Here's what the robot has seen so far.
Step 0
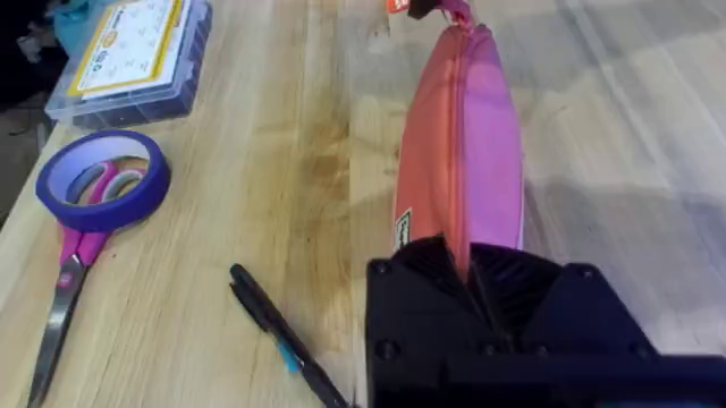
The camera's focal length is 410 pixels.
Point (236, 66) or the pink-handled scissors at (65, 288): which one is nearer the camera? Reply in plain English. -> The pink-handled scissors at (65, 288), I think.
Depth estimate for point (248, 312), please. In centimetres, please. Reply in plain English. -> Close to 28.2 cm.
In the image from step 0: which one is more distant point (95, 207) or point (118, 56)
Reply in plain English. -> Point (118, 56) is further away.
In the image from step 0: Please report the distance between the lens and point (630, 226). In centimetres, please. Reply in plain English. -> It's about 28.0 cm away.
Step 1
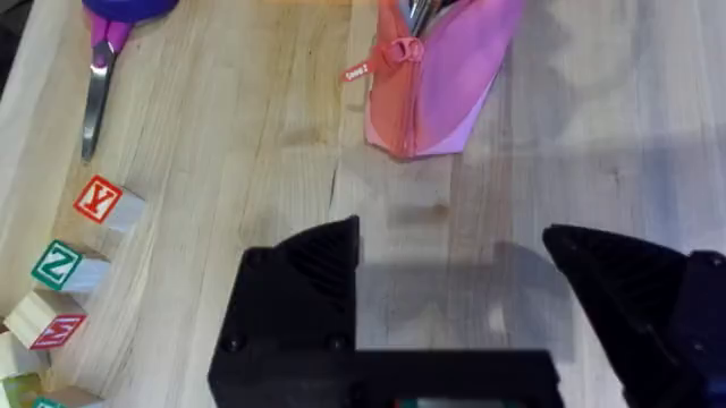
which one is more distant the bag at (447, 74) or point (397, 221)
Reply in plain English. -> Looks like point (397, 221).
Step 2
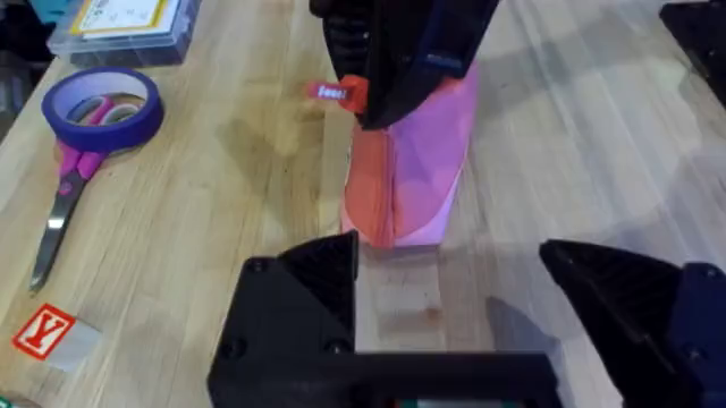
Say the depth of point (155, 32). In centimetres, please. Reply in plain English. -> Roughly 43.2 cm.
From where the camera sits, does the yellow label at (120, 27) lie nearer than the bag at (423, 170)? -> No.
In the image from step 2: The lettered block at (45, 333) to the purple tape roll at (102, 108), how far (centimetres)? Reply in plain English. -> Best guess: 23.8 cm.
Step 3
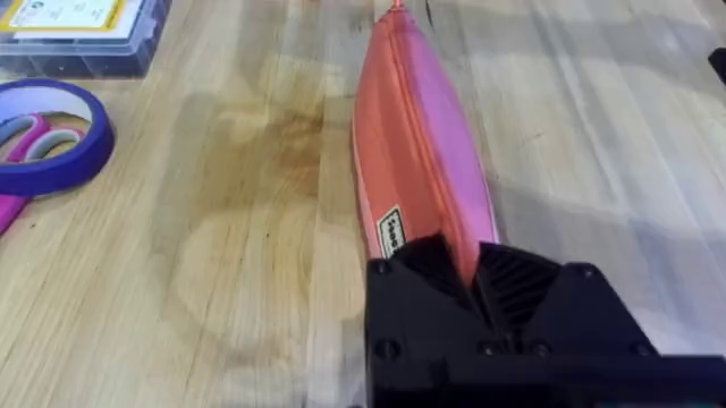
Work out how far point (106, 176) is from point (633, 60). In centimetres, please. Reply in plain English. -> Estimated: 48.8 cm.
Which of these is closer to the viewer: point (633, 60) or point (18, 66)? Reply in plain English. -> Point (18, 66) is closest.
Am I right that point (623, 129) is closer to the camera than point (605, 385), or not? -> No.
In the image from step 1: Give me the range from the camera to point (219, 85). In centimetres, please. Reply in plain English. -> Maybe 36.1 cm.
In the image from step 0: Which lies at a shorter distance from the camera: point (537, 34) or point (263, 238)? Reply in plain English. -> Point (263, 238) is closer to the camera.
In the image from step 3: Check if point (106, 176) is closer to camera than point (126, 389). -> No.
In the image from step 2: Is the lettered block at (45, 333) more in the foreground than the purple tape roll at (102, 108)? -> Yes.
